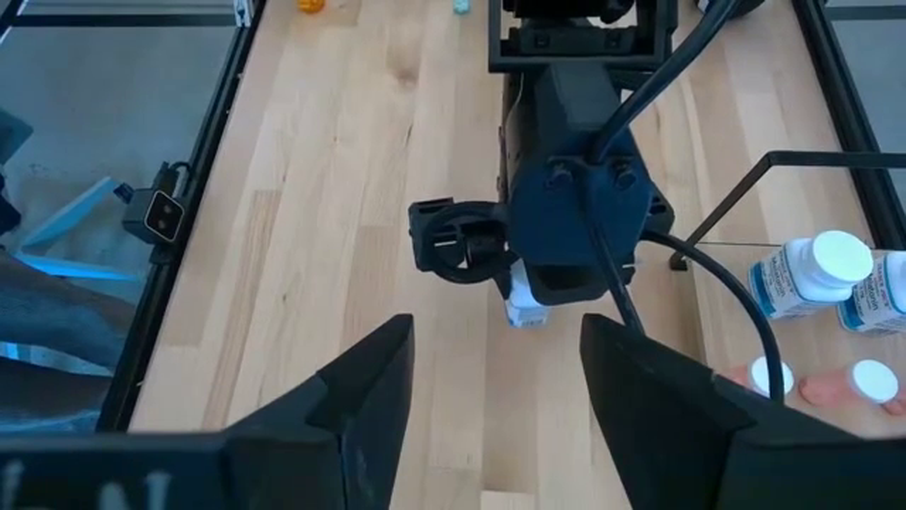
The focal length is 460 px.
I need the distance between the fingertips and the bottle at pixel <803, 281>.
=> 33.8 cm
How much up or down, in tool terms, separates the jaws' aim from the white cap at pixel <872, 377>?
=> Down: 13.1 cm
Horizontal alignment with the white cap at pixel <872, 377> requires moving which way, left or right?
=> Right
